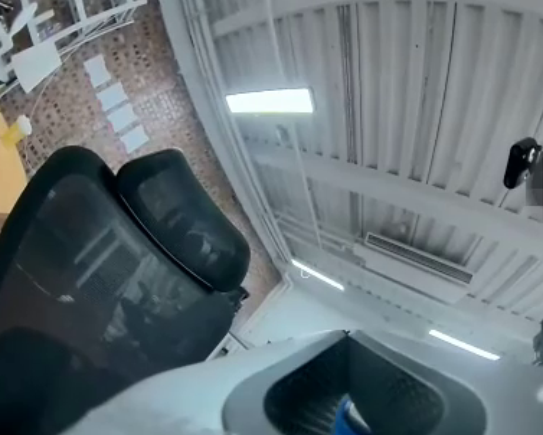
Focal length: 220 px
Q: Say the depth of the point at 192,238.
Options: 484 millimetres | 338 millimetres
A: 484 millimetres
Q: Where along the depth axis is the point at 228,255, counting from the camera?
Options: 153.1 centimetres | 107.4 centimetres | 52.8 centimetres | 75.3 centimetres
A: 52.8 centimetres
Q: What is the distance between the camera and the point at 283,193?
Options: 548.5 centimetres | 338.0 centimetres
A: 338.0 centimetres
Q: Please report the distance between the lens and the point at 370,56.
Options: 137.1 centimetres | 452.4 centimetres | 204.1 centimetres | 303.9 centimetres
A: 137.1 centimetres
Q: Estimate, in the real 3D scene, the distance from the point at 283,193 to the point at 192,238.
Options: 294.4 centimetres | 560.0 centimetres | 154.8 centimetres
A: 294.4 centimetres
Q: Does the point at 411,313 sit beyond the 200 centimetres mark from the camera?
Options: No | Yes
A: Yes
